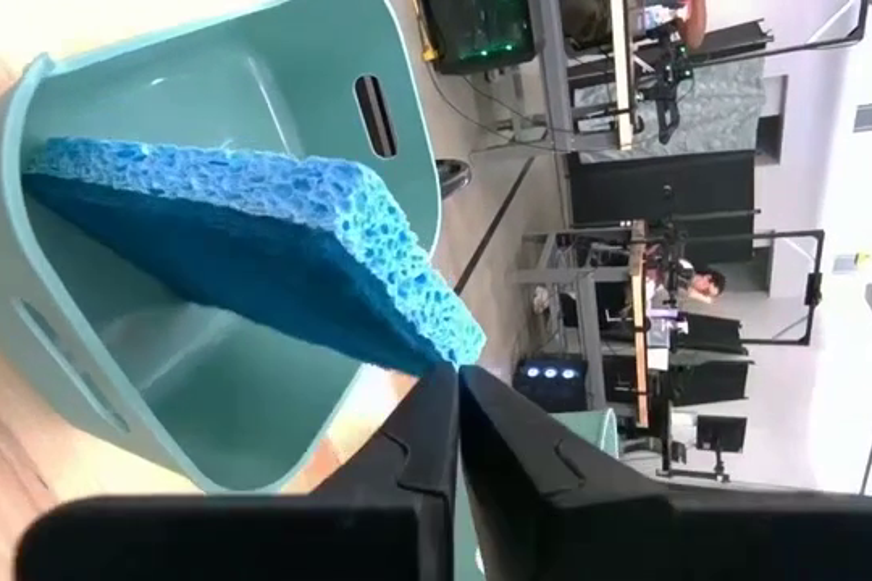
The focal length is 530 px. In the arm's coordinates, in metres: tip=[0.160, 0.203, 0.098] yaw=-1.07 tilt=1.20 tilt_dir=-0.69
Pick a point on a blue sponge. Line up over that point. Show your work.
Blue sponge: at (243, 242)
Spot straight below the gripper: (116, 364)
Gap right in the picture ~ -0.025 m (measured parallel to the ground, though from here the point appears right of the landing spot)
Gap up in the picture ~ 0.030 m
Picture right, in the arm's axes = (cos(yaw), sin(yaw)) = (cos(-1.07), sin(-1.07)) = (0.480, -0.877)
Picture up, in the arm's axes = (-sin(yaw), cos(yaw)) = (0.877, 0.480)
Move = gap right * picture right + gap up * picture up = -0.025 * (0.480, -0.877) + 0.030 * (0.877, 0.480) = (0.014, 0.036) m
Target = tip + move = (0.160, 0.203) + (0.014, 0.036) = (0.174, 0.239) m
Distance to move = sqrt(0.014**2 + 0.036**2) = 0.039 m
Lined up to begin with (within 0.02 m)? 0.039 >= 0.02, so no
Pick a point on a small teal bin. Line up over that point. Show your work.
Small teal bin: at (265, 81)
Spot straight below the gripper: (116, 364)
Gap right in the picture ~ 0.053 m
Gap up in the picture ~ 0.101 m
Picture right, in the arm's axes = (cos(yaw), sin(yaw)) = (cos(-1.07), sin(-1.07)) = (0.480, -0.877)
Picture up, in the arm's axes = (-sin(yaw), cos(yaw)) = (0.877, 0.480)
Move = gap right * picture right + gap up * picture up = 0.053 * (0.480, -0.877) + 0.101 * (0.877, 0.480) = (0.114, 0.002) m
Target = tip + move = (0.160, 0.203) + (0.114, 0.002) = (0.274, 0.205) m
Distance to move = sqrt(0.114**2 + 0.002**2) = 0.114 m
Lined up to begin with (within 0.02 m)? 0.114 >= 0.02, so no
